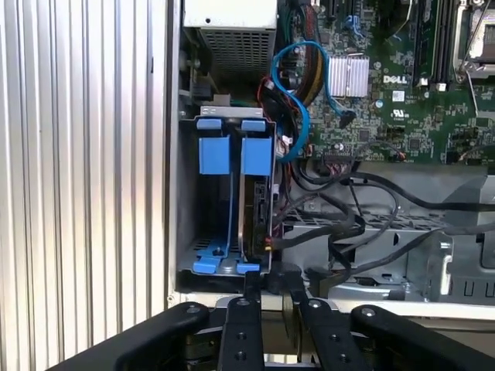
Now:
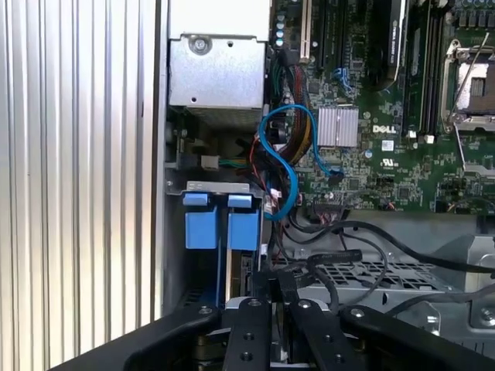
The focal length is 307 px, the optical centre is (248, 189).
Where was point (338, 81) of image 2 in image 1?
[349, 30]
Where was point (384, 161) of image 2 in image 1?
[395, 112]
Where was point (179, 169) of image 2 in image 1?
[192, 102]
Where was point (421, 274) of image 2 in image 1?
[433, 222]
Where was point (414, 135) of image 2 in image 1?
[425, 83]
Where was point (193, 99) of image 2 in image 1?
[207, 20]
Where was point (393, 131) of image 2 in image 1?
[404, 81]
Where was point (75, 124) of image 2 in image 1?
[86, 79]
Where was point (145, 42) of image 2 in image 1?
out of view
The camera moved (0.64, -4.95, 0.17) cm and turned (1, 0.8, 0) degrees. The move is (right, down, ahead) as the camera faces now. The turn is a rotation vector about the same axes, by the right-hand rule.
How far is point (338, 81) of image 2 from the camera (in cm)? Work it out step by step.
In image 1: (349, 30)
Lens distortion: small
With the camera's turn undone = (349, 30) rotated by (-1, -0.8, 0) degrees = (343, 37)
Parallax in y = 37 − 81 = -44 px
Pixels from centre = 37 − 189 = -152 px
Depth = (focal length × move down − pixels from centre × move ahead) / parallax = (307 × (-4.95) − (-152) × 0.17) / (-44) = (-1519.65 − (-25.84)) / (-44) = -1493.81 / (-44) = 34.0 cm
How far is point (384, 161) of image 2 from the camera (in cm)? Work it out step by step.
In image 1: (395, 112)
Lens distortion: small
With the camera's turn undone = (395, 112) rotated by (-1, -0.8, 0) degrees = (389, 118)
Parallax in y = 118 − 161 = -43 px
Pixels from centre = 118 − 189 = -71 px
Depth = (focal length × move down − pixels from centre × move ahead) / parallax = (307 × (-4.95) − (-71) × 0.17) / (-43) = (-1519.65 − (-12.07)) / (-43) = -1507.58 / (-43) = 35.1 cm
